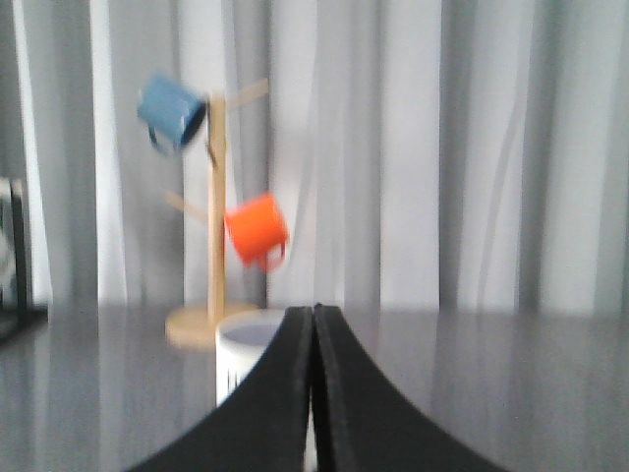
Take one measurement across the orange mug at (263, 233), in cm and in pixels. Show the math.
True size ≈ 7.1 cm
Endpoints: (234, 246), (284, 224)
Size in the image = √((284 - 234)² + (246 - 224)²) = 55 px
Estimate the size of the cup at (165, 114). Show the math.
True size ≈ 8.1 cm
Endpoints: (150, 138), (184, 88)
Size in the image = √((184 - 150)² + (138 - 88)²) = 60 px
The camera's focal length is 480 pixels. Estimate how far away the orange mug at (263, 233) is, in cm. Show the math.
Distance from the camera = focal length · true size / size in the image = 480 · 7.1 / 55 = 62.0 cm
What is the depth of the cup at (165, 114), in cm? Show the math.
Distance from the camera = focal length · true size / size in the image = 480 · 8.1 / 60 = 64.8 cm
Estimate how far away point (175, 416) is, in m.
0.433
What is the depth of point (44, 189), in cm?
75.2
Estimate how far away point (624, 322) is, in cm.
74.3
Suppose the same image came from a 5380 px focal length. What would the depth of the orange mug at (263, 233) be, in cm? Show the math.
Distance from the camera = focal length · true size / size in the image = 5380 · 7.1 / 55 = 694.5 cm
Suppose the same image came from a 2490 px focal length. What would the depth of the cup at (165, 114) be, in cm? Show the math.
Distance from the camera = focal length · true size / size in the image = 2490 · 8.1 / 60 = 336.1 cm
